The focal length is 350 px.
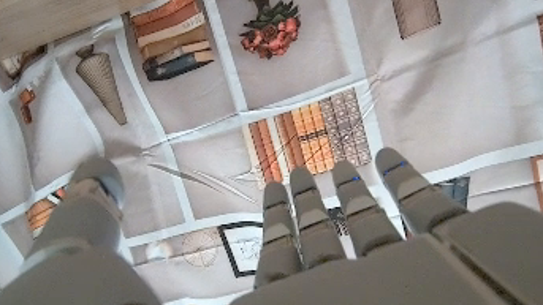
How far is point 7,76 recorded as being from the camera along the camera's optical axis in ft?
2.351

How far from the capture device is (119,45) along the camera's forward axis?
60.9cm

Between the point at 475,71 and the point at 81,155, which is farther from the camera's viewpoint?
the point at 81,155

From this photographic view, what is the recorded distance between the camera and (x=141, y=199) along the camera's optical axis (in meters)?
0.665

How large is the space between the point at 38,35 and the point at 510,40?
0.703m

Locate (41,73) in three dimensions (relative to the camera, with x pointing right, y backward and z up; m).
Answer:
(-0.432, -0.669, 0.135)

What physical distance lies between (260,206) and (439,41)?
345 mm

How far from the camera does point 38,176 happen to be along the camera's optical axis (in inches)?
28.78

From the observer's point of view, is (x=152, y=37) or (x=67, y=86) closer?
(x=152, y=37)

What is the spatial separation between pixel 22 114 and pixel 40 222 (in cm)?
21.4

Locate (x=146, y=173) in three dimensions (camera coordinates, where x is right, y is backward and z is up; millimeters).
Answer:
(-235, -659, -37)

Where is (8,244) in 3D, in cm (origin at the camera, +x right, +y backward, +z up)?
(-61.5, -81.2, -19.9)

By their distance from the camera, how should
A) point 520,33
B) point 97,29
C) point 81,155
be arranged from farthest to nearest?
point 81,155 → point 97,29 → point 520,33

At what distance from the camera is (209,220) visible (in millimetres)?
644

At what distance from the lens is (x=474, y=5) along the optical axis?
1.495ft

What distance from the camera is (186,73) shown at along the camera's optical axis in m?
0.589

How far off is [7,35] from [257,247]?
0.509 m

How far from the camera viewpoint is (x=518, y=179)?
471mm

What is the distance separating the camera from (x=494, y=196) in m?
0.483

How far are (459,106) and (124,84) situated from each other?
53.5cm

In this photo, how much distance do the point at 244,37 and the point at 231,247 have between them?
1.113 ft

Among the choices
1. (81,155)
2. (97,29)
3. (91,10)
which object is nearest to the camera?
(91,10)
